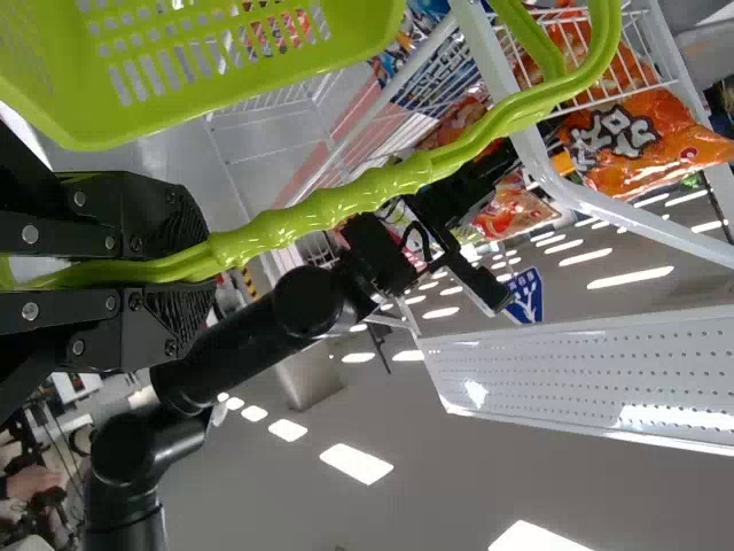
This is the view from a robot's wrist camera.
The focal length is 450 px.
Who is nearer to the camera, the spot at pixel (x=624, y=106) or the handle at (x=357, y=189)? The handle at (x=357, y=189) sits closer.
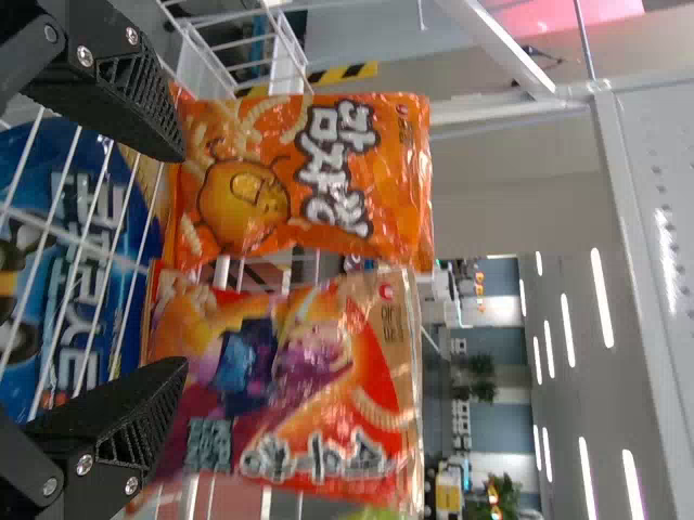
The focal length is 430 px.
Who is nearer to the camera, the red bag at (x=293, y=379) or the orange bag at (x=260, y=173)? The red bag sits closer.
